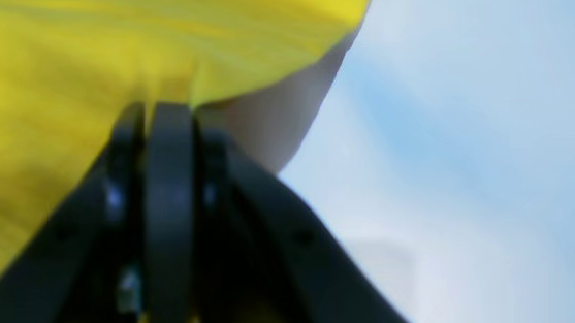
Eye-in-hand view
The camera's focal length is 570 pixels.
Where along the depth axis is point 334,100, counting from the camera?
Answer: about 192 mm
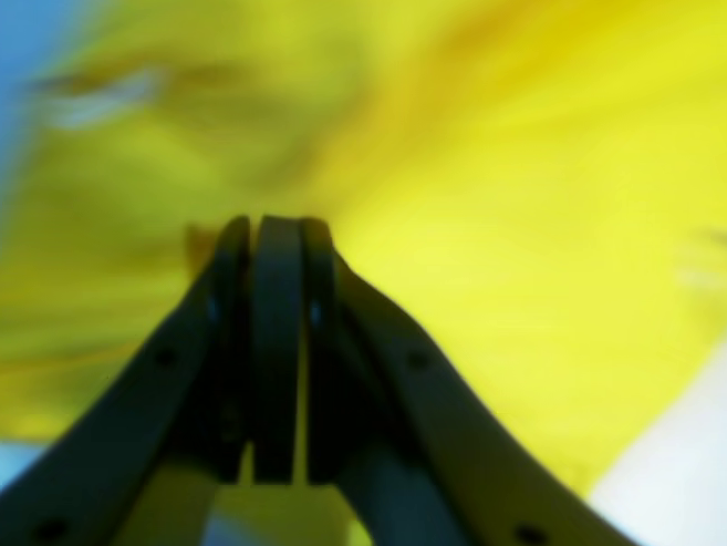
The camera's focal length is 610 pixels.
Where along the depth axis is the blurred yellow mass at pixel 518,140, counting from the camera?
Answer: about 178 mm
